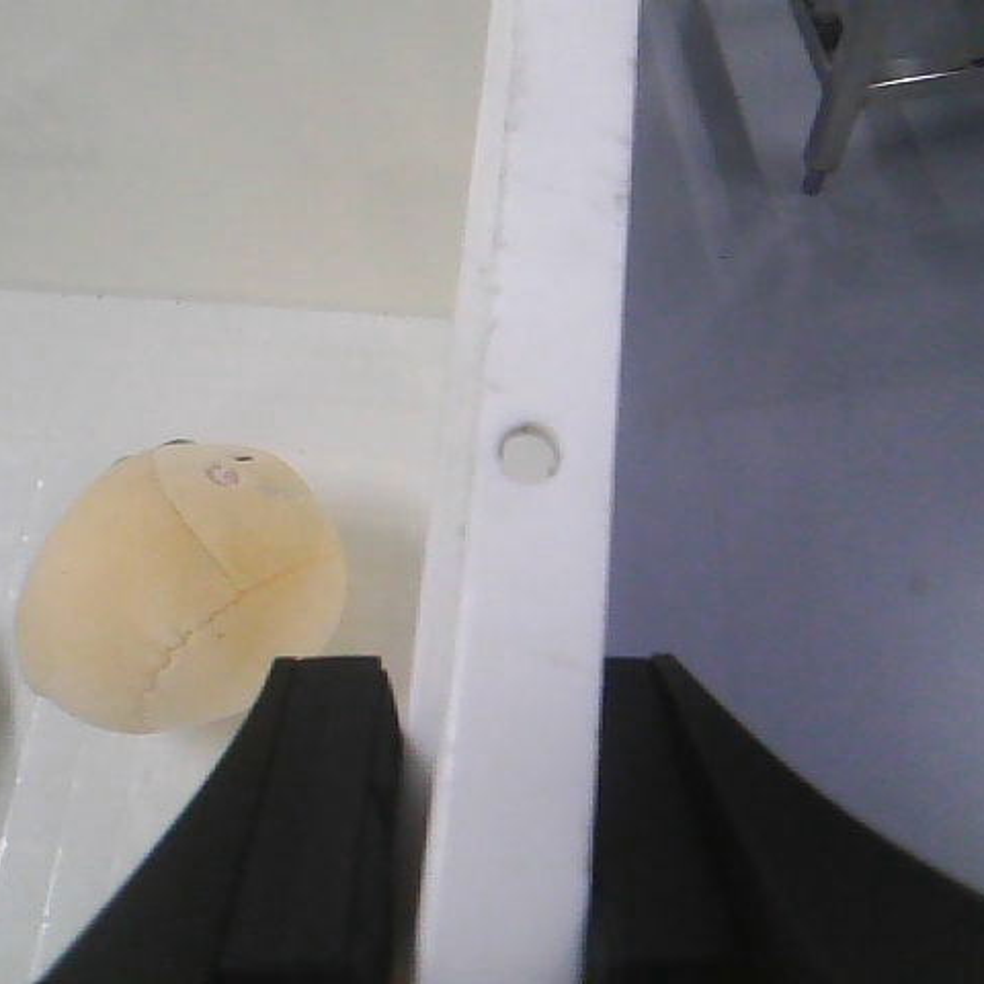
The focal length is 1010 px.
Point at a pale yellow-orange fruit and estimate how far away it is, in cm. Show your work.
Location: (179, 591)
Opposite edges: (40, 694), (308, 488)
Apparent size = sqrt((308 - 40)^2 + (694 - 488)^2) = 338 px
Real size ≈ 9.1 cm
Depth = focal length * real size / apparent size = 1010 * 9.1 / 338 = 27.2 cm
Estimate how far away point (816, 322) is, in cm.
131.9
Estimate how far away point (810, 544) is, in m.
1.260
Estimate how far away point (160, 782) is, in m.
0.299
